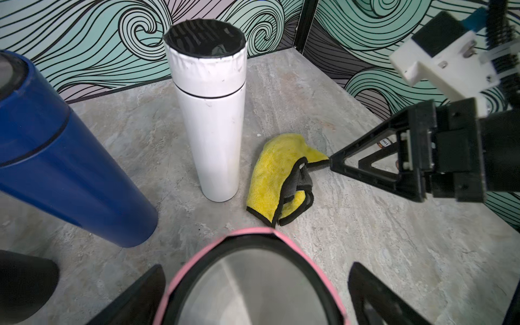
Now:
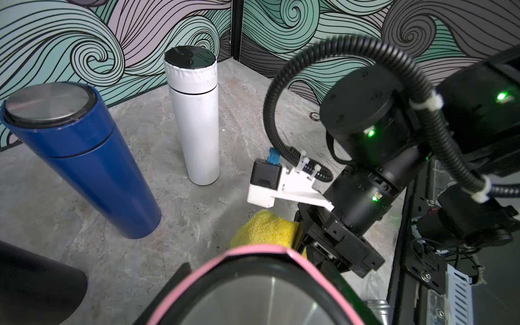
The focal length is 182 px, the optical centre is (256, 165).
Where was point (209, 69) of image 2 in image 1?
[227, 62]
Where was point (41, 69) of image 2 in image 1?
[88, 34]
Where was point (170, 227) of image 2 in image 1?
[161, 244]
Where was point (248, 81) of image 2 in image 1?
[306, 79]
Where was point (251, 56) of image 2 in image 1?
[319, 49]
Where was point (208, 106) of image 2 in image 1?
[223, 114]
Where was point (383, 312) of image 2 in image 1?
out of view
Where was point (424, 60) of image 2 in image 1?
out of view
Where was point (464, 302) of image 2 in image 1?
out of view
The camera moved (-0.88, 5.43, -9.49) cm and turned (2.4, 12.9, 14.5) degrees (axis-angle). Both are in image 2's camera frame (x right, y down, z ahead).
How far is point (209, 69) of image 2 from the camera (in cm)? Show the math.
Match in image 1: (227, 62)
Lens distortion: small, but non-square pixels can throw off triangulation
Depth by eye: about 21.8 cm
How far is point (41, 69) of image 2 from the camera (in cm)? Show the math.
Match in image 1: (88, 34)
Lens distortion: small, but non-square pixels can throw off triangulation
Depth by eye: about 37.4 cm
